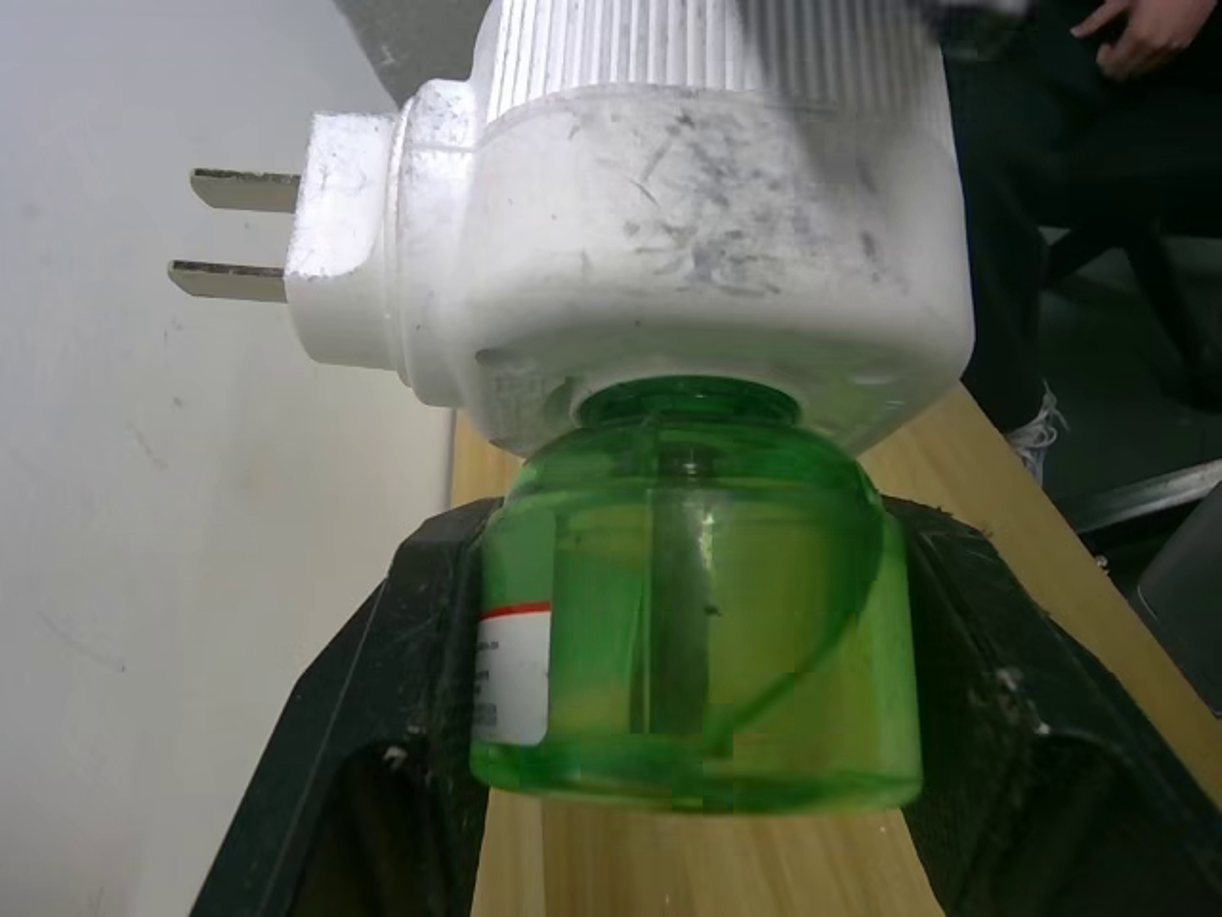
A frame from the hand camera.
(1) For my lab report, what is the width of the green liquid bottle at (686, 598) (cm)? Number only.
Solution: 3.9
